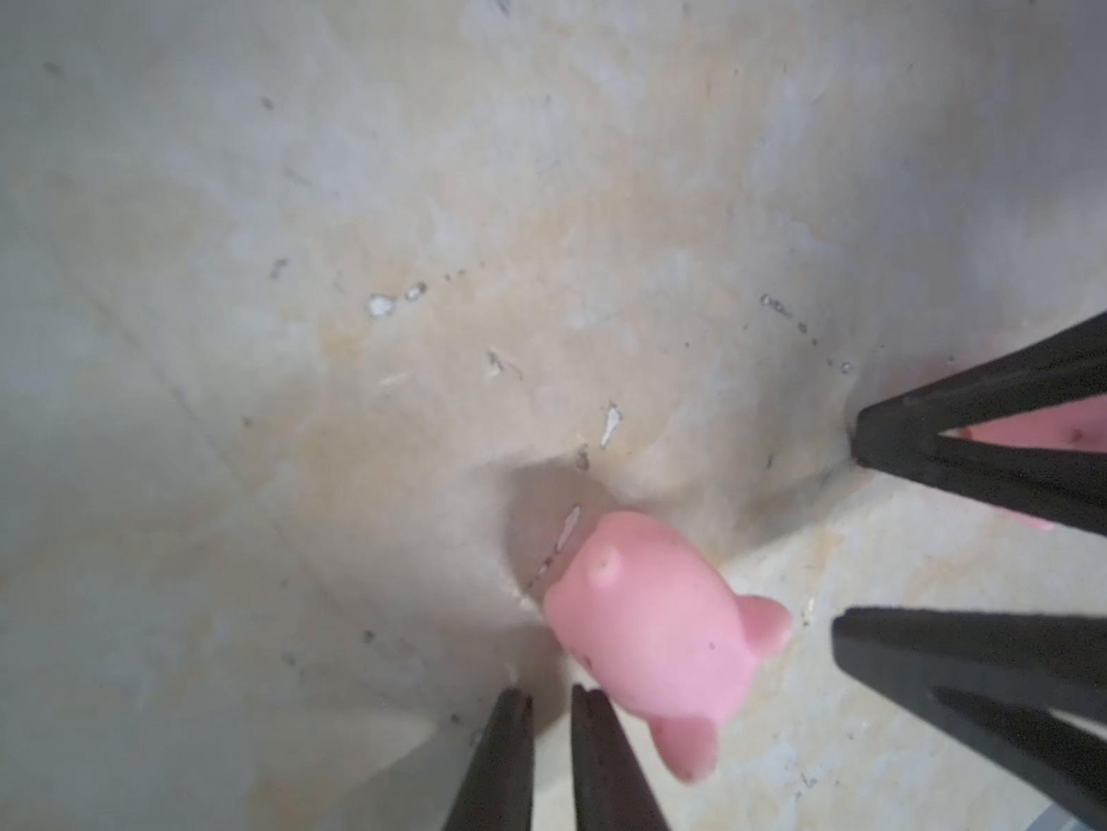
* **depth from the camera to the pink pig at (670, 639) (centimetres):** 7.3
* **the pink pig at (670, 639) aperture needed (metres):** 0.026
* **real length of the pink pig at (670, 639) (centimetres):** 3.6
